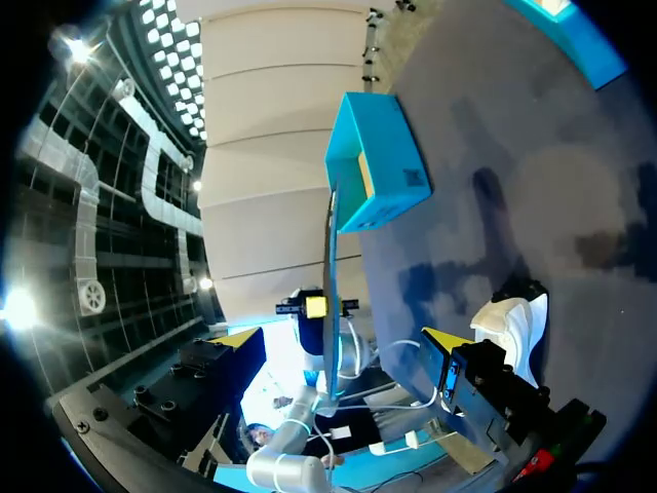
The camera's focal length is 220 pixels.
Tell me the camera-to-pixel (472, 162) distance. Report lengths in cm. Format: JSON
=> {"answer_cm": 30}
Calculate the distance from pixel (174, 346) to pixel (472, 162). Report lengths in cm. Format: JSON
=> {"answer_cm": 622}
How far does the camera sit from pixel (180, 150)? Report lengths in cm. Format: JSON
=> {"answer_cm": 426}
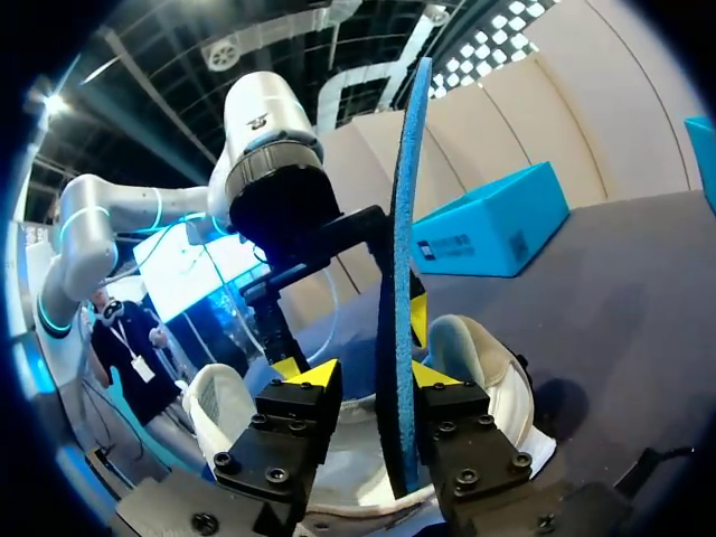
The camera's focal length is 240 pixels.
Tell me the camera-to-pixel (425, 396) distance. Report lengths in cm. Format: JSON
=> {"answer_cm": 8}
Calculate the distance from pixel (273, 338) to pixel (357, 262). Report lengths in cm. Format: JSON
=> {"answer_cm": 172}
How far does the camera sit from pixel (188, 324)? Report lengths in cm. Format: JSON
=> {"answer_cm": 140}
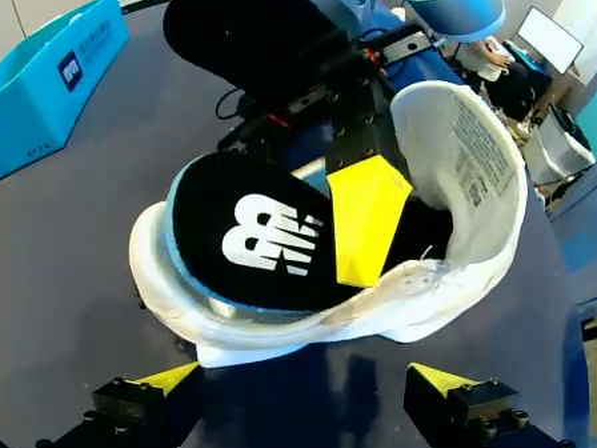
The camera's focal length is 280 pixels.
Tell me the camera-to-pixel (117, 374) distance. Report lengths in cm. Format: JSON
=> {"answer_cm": 17}
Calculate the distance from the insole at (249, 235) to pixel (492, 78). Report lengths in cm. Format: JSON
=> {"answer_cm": 209}
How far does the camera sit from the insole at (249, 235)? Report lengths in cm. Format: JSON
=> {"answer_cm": 9}
